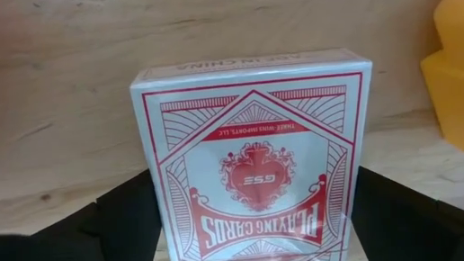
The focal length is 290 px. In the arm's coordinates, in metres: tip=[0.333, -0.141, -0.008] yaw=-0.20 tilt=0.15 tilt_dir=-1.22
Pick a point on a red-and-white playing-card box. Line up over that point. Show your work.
Red-and-white playing-card box: pixel (251, 175)
Spot straight below the gripper: (254, 174)
Error right in the picture ≈ -0.005 m
Error up in the picture ≈ 0.013 m
Picture right, in the arm's axes = (cos(yaw), sin(yaw)) = (cos(-0.20), sin(-0.20)) = (0.980, -0.199)
Picture up, in the arm's axes = (-sin(yaw), cos(yaw)) = (0.199, 0.980)
Move = error right × picture right + error up × picture up = -0.005 × (0.980, -0.199) + 0.013 × (0.199, 0.980) = (-0.002, 0.014) m
Goal = tip + move = (0.333, -0.141) + (-0.002, 0.014) = (0.331, -0.127) m
Length of the move = √((-0.002)² + 0.014²) = 0.014 m
Lined up to begin with (within 0.02 m)? 0.014 < 0.02, so yes
